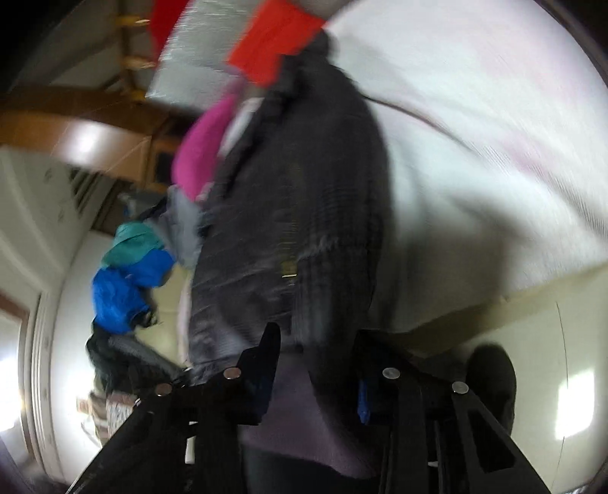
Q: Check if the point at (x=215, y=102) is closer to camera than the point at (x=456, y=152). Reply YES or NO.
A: NO.
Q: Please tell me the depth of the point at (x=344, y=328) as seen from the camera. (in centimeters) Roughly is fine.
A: 10
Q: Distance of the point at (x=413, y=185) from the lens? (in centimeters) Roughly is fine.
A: 12
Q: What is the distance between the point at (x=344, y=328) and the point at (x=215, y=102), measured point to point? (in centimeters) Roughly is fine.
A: 135
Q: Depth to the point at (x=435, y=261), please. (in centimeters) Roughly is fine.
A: 11
